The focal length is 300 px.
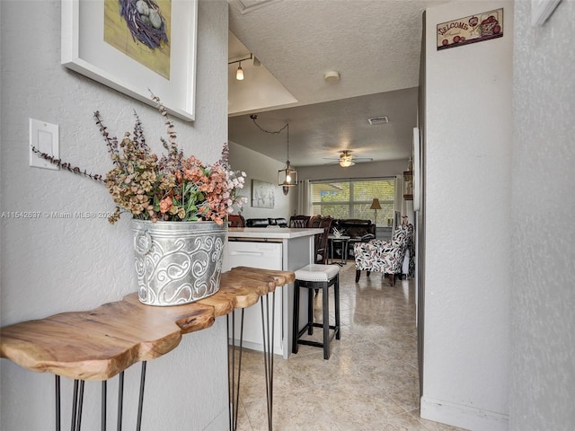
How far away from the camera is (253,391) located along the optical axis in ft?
6.05

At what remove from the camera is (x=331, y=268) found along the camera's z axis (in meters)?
2.53

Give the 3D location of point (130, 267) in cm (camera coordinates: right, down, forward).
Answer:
(-52, 17, 99)

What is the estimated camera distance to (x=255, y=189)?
23.9 ft

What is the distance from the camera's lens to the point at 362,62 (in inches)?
86.8

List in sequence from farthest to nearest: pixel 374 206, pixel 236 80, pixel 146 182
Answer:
pixel 374 206
pixel 236 80
pixel 146 182

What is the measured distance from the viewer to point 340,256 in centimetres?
763

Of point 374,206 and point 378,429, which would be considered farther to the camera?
point 374,206

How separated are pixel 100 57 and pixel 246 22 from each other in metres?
1.18

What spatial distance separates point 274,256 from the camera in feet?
7.47

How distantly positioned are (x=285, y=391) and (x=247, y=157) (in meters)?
5.86

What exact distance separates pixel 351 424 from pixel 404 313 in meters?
2.09

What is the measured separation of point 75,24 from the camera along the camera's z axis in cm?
77

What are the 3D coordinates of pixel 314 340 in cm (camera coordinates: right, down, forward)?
(24, 111, 264)

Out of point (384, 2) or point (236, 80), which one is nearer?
point (384, 2)

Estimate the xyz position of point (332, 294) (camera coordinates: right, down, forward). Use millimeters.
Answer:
(646, 1133, 4246)

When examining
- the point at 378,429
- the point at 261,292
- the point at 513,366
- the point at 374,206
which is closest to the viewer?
the point at 513,366

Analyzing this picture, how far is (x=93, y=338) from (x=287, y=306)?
1.83 m

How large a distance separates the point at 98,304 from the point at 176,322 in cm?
36

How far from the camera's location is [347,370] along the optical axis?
2127 mm

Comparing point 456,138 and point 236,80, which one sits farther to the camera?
point 236,80

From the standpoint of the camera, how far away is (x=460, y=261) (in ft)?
5.16

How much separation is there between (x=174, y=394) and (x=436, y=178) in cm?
160
